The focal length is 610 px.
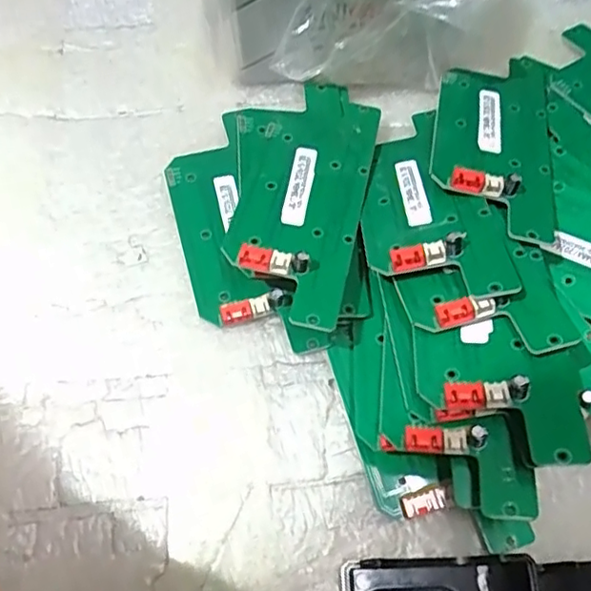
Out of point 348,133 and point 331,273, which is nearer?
point 331,273

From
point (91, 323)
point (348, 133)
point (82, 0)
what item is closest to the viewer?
point (91, 323)

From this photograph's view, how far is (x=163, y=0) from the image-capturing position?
376 mm

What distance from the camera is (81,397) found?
26.4 centimetres

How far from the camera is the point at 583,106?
0.331 meters

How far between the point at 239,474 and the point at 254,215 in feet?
0.362

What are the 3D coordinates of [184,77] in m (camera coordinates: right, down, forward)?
(-0.062, -0.122, 0.343)

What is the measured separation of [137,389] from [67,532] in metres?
0.062

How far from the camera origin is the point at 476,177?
0.874 feet

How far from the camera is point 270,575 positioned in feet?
0.771

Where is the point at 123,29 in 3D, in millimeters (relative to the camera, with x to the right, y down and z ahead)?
(-101, -157, 361)

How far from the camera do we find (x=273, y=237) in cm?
26.6

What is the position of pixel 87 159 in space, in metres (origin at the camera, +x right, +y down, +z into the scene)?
(-0.107, -0.070, 0.315)

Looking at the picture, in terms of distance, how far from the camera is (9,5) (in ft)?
1.193

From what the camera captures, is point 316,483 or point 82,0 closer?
point 316,483

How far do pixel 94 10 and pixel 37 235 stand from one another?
0.527ft

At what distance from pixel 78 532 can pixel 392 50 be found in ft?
0.888

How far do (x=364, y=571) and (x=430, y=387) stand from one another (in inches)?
2.92

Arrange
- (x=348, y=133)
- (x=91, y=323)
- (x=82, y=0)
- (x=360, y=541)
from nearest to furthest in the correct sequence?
1. (x=360, y=541)
2. (x=91, y=323)
3. (x=348, y=133)
4. (x=82, y=0)

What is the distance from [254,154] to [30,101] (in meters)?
0.125

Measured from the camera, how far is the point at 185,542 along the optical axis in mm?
239

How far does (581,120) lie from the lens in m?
0.324
